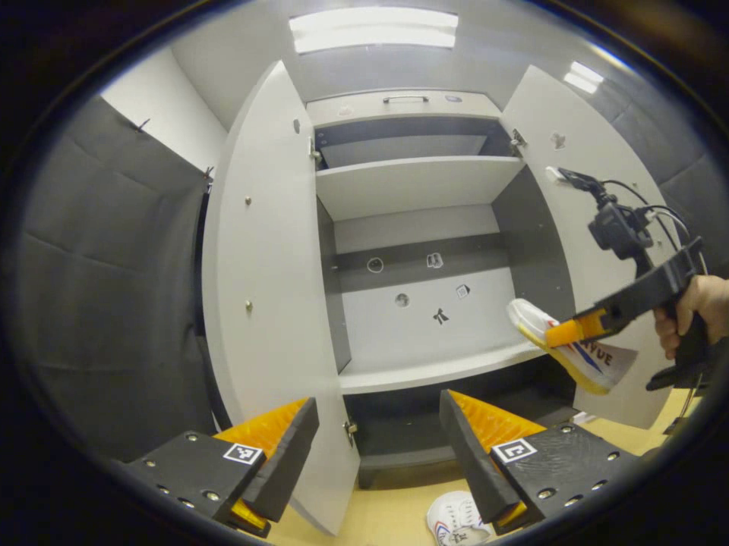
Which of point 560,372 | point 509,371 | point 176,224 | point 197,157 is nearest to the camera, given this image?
point 560,372

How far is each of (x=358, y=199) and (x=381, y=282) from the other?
243 mm

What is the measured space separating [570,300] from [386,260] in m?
0.464

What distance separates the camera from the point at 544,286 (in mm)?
470

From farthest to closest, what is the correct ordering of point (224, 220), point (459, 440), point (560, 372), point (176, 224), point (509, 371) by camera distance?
point (176, 224) → point (509, 371) → point (560, 372) → point (224, 220) → point (459, 440)

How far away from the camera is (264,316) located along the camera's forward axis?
0.617 feet

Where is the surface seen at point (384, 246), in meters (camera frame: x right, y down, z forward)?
(0.053, -0.078, 0.634)

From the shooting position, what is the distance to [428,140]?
0.609 metres

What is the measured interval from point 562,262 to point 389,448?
56.8 cm

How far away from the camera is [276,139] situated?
0.259 meters

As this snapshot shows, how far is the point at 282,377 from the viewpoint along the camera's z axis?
18.9 cm

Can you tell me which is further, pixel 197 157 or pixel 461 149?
pixel 197 157

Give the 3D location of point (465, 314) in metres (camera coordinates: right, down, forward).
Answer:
(0.269, 0.126, 0.598)

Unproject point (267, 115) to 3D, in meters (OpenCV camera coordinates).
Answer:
(-0.126, -0.226, 0.228)

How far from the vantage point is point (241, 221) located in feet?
0.567

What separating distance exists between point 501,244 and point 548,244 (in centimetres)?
18.6

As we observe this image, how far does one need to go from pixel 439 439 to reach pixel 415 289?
0.418 metres

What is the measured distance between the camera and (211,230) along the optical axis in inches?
5.58

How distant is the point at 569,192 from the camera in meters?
0.318

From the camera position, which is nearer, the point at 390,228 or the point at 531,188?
the point at 531,188

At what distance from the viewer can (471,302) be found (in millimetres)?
601

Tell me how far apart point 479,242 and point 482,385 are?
1.502ft

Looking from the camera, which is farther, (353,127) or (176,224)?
(176,224)
